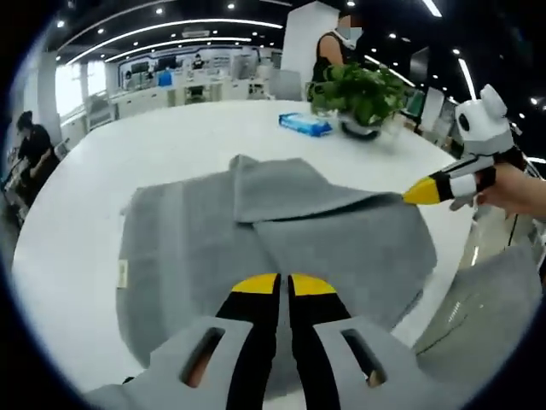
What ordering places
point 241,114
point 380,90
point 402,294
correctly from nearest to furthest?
point 402,294 < point 380,90 < point 241,114

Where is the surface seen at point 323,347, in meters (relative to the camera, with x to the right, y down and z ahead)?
(0.014, 0.049, 0.044)

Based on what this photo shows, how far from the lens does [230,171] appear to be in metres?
0.33

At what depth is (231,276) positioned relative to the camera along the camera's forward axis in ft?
0.58

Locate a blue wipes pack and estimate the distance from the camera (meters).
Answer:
(304, 124), 0.551 meters

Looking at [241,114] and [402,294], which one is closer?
[402,294]

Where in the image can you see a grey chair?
(486, 316)

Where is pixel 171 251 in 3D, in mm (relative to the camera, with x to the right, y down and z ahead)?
(-133, 65, 185)

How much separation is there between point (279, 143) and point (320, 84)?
1.044ft

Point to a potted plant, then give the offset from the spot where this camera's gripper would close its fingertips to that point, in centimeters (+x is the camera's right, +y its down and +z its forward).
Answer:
(358,90), offset (26.1, -40.7, 35.6)

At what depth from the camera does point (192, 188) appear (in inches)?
11.13

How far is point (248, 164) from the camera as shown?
334 mm

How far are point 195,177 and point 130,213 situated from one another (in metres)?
0.14

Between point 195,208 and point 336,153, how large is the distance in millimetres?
381

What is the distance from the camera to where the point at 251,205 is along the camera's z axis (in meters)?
0.26

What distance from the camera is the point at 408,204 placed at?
18.3 centimetres

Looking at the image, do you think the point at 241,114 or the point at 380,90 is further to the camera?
the point at 241,114

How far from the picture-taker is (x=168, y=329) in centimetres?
11.4

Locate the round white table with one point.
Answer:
(127, 145)

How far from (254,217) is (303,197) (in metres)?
0.08

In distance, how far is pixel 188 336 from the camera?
0.04 metres

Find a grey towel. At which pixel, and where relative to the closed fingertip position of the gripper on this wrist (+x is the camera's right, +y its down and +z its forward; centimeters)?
[213,231], offset (-8.4, -0.8, 9.7)
